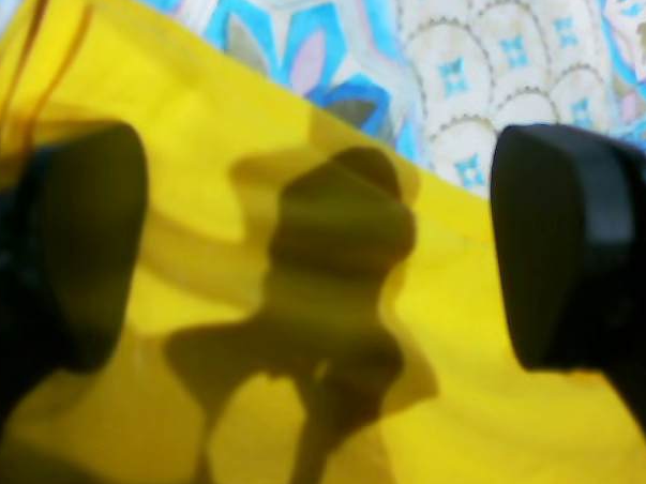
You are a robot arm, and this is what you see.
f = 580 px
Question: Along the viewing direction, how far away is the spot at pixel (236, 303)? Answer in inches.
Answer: 4.6 inches

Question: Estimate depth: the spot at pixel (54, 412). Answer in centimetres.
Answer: 10.1 centimetres

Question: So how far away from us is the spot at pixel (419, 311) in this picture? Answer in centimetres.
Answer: 13.7 centimetres

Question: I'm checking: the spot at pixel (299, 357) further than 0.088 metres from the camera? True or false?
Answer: true

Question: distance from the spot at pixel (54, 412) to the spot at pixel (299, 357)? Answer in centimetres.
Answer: 4.7 centimetres

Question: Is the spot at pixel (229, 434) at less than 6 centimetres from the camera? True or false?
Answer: false

